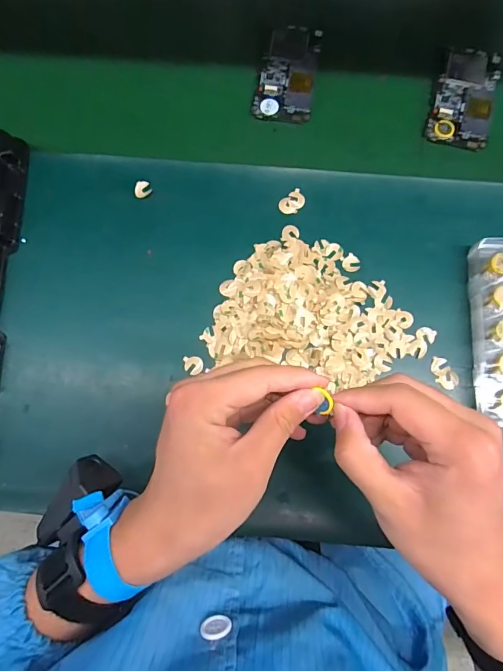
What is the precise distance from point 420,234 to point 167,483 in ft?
1.12

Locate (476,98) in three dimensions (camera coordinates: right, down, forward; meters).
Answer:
(0.243, -0.257, 0.437)

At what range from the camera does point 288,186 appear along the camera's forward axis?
0.41 meters

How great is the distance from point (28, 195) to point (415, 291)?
0.41 m

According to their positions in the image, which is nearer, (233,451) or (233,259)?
(233,451)

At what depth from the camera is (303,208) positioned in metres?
0.41

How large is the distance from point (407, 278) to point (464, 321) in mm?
67

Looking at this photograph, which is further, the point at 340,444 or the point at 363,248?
the point at 363,248

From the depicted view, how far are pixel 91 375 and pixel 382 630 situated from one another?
0.34 meters

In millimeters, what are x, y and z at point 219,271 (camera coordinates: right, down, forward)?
(-32, -64, 405)

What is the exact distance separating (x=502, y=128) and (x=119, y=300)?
2.592 feet

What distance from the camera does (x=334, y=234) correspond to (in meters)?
0.41

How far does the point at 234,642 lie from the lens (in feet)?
0.82

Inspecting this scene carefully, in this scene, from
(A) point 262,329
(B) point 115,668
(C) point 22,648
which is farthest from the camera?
(A) point 262,329

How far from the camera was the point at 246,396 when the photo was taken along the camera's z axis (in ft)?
0.77

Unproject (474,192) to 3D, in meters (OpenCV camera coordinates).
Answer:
(0.225, -0.144, 0.408)

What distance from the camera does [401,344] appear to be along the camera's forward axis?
1.274 ft

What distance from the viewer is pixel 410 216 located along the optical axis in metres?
0.41

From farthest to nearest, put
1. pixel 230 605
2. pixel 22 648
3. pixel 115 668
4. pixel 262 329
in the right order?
pixel 262 329 > pixel 230 605 > pixel 22 648 > pixel 115 668

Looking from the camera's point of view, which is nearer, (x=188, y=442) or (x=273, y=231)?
(x=188, y=442)

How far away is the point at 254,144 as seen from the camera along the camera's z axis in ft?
1.46

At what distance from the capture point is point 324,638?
268 millimetres
